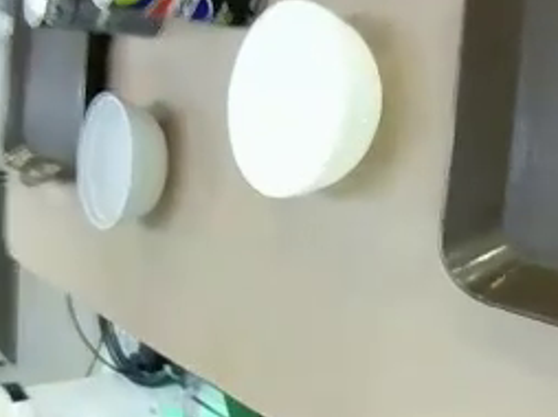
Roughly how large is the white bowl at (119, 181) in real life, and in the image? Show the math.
Physical size ≈ 9.5 cm
Opposite edges: (121, 102), (121, 220)
Size in the image = 220 - 102 = 118 px
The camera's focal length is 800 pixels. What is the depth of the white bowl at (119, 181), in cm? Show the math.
Distance from the camera = focal length × physical size / size in the image = 800 × 9.5 / 118 = 64.4 cm
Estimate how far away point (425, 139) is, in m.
0.426
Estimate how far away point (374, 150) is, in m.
0.456
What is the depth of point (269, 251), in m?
0.538
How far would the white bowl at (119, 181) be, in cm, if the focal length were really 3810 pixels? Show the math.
Distance from the camera = focal length × physical size / size in the image = 3810 × 9.5 / 118 = 306.7 cm
